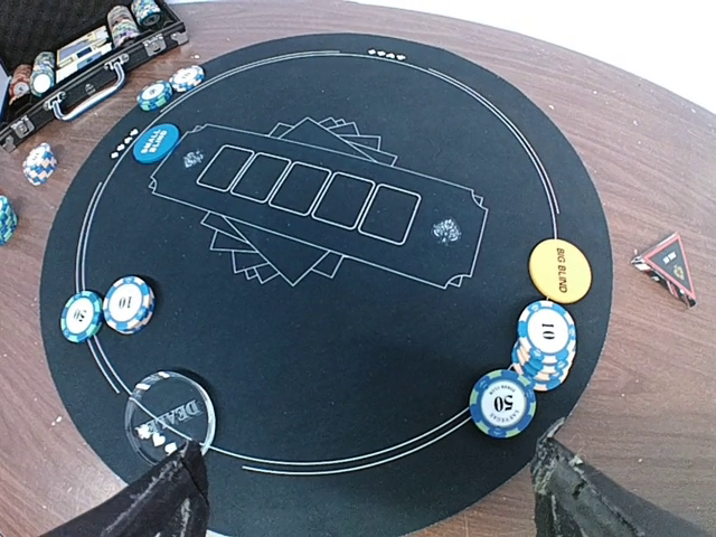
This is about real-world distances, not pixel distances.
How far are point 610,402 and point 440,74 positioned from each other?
33.1 cm

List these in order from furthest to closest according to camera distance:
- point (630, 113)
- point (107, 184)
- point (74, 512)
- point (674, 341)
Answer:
point (630, 113), point (107, 184), point (674, 341), point (74, 512)

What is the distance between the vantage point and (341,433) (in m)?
0.200

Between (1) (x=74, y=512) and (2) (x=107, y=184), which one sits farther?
(2) (x=107, y=184)

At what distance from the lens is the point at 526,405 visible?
19.5cm

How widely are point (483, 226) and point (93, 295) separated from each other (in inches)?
11.52

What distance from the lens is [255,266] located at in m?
0.249

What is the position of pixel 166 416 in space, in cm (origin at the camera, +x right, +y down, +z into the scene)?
(-11.9, 9.1, 19.6)

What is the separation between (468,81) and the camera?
344mm

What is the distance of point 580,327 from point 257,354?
20.9 cm

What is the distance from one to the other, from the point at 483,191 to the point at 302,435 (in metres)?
0.212

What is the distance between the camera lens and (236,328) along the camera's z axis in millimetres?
229

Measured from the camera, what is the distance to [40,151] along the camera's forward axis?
0.298 m

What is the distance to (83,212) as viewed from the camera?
0.912ft

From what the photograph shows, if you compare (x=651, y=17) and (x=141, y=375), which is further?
(x=651, y=17)

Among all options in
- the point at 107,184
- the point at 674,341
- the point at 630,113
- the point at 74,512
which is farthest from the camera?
the point at 630,113

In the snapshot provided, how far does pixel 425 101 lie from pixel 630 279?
0.772 feet

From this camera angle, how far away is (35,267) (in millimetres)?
255

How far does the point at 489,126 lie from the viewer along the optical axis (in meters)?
0.311

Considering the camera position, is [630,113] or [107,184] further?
[630,113]

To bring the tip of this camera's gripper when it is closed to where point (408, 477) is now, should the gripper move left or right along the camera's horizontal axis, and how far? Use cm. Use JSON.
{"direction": "right", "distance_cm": 2.4}

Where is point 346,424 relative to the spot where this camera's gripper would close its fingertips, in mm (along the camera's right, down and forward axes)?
(-11, 35, 110)

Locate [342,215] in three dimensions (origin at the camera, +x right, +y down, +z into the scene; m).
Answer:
(-0.014, -0.036, 0.268)

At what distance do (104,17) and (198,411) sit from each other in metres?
0.633

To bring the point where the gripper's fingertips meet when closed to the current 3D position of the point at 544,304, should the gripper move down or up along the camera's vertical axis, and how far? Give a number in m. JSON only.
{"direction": "up", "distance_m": 0.030}

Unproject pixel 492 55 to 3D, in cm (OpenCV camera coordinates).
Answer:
(14.9, -24.2, 37.4)

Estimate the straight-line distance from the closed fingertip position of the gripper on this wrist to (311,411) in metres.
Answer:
0.121
